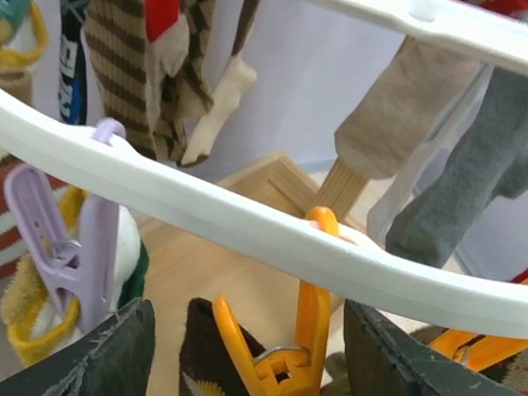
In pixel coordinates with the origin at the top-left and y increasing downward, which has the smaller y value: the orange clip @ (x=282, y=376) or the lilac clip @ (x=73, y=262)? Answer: The lilac clip.
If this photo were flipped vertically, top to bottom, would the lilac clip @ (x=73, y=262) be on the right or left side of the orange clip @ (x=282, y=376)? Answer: Left.
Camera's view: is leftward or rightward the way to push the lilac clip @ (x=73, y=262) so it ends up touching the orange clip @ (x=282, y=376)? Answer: Rightward.
